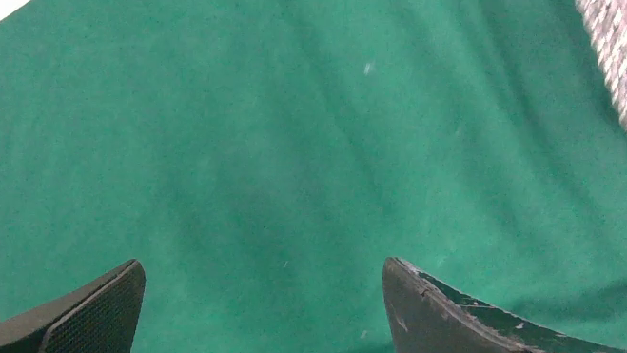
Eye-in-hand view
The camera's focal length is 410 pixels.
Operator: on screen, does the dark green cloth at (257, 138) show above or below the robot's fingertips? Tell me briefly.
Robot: In the image, the dark green cloth at (257, 138) is above the robot's fingertips.
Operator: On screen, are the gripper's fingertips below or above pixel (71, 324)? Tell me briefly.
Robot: The gripper's fingertips appear above pixel (71, 324) in the photo.
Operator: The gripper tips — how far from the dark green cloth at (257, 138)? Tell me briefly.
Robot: My estimate: 0.122 meters.
